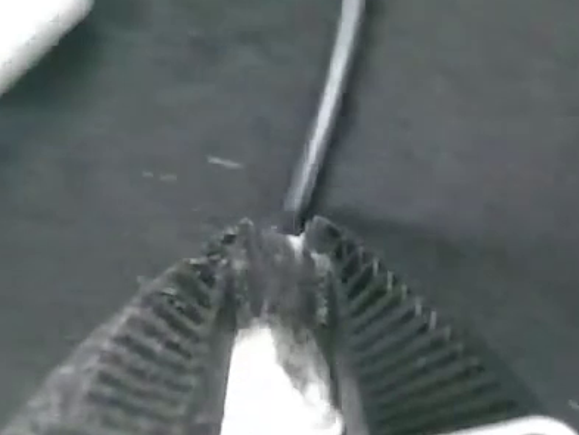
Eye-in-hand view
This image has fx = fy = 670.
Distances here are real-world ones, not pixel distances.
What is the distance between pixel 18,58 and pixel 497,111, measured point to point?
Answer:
8.0 cm
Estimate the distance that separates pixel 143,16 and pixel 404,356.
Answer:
6.9 cm
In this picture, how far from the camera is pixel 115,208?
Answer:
12.3 cm
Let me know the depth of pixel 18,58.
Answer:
10.4 cm
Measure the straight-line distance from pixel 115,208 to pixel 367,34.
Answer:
5.5 cm
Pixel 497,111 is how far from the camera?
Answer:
11.7 cm
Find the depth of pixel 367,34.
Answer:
11.3 cm
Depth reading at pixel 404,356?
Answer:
9.5 cm
